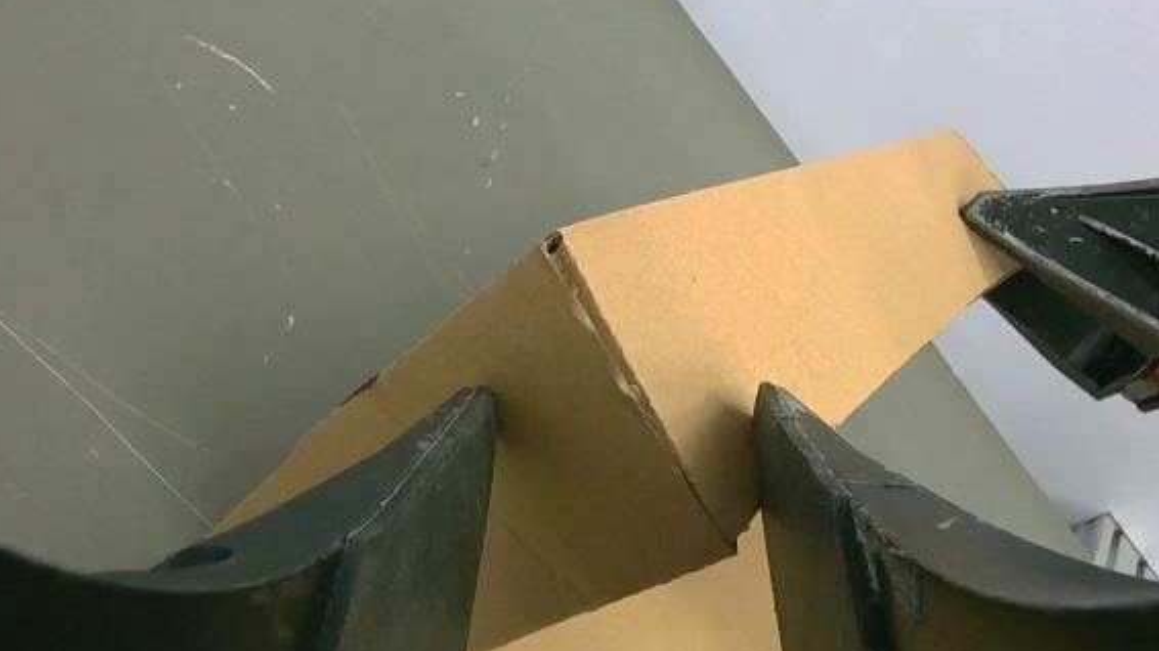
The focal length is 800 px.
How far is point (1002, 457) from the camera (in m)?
0.611
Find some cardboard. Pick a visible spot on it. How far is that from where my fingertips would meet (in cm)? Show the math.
Where the fingertips would meet: at (621, 407), depth: about 14.9 cm
Cardboard: at (627, 342), depth: about 13.4 cm
Forward = object depth - fingertip depth = 13.4 - 14.9 = -1.5 cm
Right of the fingertips: about 0.1 cm
Down from the fingertips: about -1.3 cm
Distance = sqrt(forward^2 + right^2 + down^2) = sqrt((-1.5)^2 + 0.1^2 + (-1.3)^2) = 2.0 cm
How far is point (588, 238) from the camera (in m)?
0.139
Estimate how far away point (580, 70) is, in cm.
53.2
